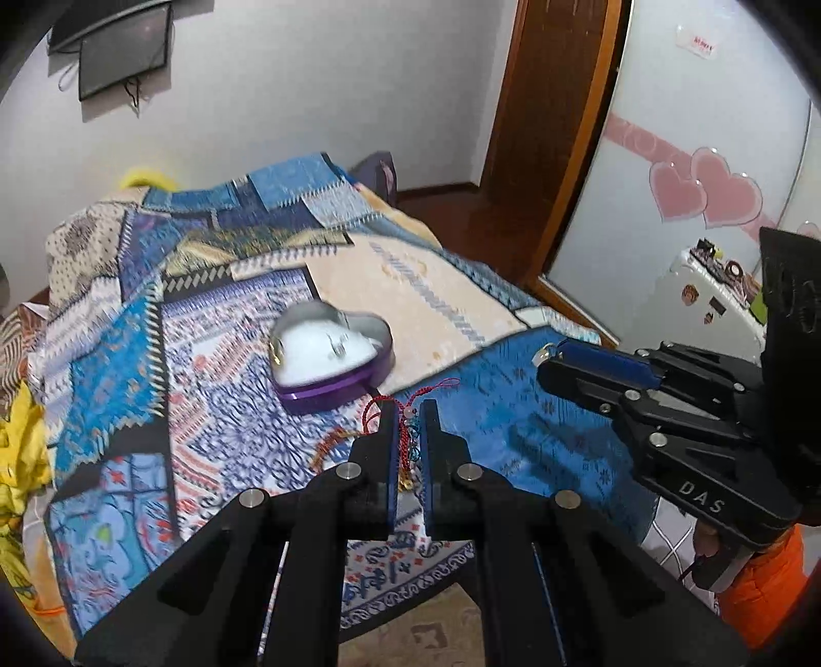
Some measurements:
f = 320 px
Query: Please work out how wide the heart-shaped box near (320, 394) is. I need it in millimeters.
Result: 93 mm
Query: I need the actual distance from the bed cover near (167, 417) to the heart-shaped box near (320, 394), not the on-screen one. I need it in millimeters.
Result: 130 mm
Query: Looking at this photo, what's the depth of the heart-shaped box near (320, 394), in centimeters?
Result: 20.6 cm
